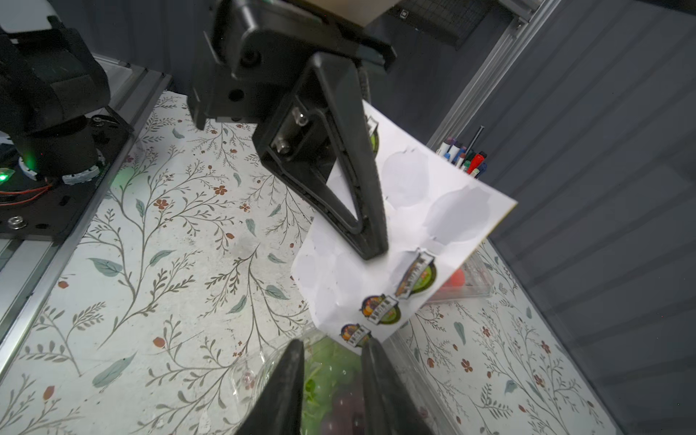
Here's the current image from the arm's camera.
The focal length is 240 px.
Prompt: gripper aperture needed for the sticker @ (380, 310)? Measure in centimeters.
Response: Approx. 1.2 centimeters

